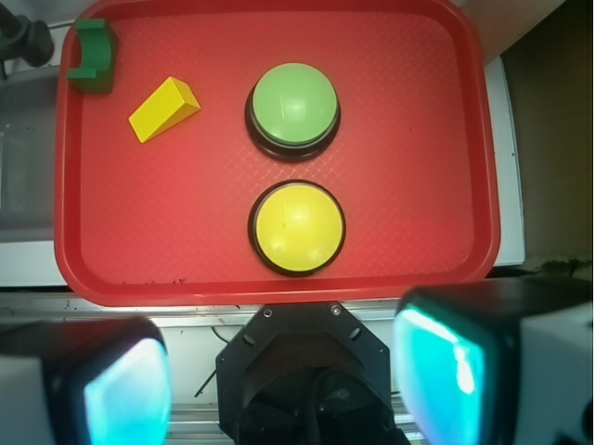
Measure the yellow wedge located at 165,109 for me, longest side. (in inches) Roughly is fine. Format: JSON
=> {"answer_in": 3}
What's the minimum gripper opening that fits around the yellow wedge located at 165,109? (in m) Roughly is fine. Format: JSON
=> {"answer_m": 0.03}
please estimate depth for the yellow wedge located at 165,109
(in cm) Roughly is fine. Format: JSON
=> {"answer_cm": 28}
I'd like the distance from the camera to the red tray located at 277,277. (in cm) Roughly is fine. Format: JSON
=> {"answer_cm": 29}
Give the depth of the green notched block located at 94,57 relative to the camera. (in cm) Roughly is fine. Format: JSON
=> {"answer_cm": 28}
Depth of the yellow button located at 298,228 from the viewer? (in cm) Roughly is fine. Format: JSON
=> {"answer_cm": 25}
